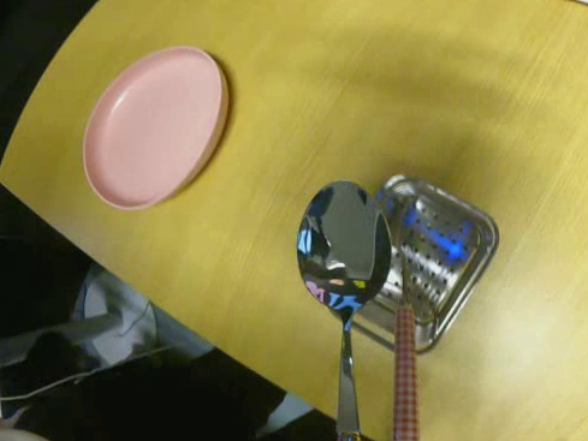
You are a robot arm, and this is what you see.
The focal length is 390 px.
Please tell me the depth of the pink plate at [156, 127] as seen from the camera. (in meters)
0.417 meters

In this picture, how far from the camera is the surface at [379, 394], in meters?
0.301 meters

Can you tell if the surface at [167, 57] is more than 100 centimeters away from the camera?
No

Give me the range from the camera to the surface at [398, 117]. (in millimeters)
323 millimeters

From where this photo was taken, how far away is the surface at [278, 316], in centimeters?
34.7 centimeters

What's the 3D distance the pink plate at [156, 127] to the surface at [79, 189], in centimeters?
15.1 centimeters

